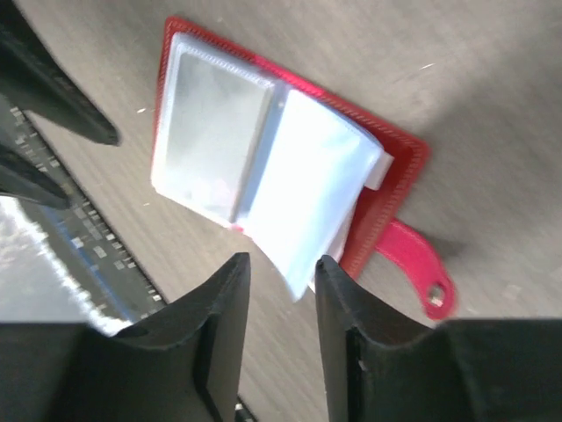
The surface at column 61, row 208 is how far from the surface at column 514, row 60 (cm)?
Answer:
20.3 centimeters
Report the depth value at the surface at column 435, row 122. (in cm)
Answer:
16.6 centimeters
For this image, determine the depth of the surface at column 465, row 281. (in cm)
Answer:
18.4 centimeters
In this picture, how far from the camera is the surface at column 514, row 60 (cm)?
Answer:
14.3 centimeters
Which is closest to the camera between the surface at column 61, row 208 and the surface at column 114, row 355?
Answer:
The surface at column 114, row 355
